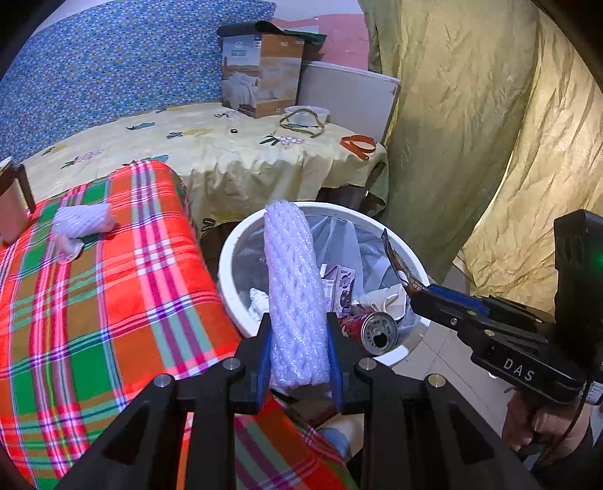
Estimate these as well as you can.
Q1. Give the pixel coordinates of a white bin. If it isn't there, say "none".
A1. column 234, row 241

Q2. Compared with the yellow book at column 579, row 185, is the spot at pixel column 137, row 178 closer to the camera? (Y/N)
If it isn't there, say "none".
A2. none

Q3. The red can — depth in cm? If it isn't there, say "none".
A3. 22.3 cm

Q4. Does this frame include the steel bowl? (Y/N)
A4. N

